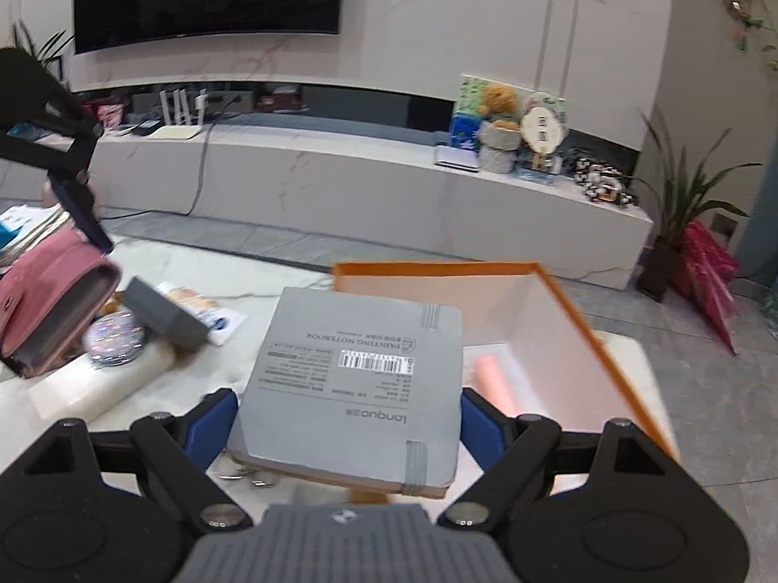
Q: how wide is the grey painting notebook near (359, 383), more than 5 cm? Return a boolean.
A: true
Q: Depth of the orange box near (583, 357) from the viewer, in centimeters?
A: 32.1 cm
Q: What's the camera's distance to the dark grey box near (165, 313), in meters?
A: 0.365 m
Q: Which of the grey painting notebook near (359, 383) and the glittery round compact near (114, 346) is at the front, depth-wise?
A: the grey painting notebook
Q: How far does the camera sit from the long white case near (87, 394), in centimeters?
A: 32.8 cm
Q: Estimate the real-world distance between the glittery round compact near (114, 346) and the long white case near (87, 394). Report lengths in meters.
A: 0.057 m
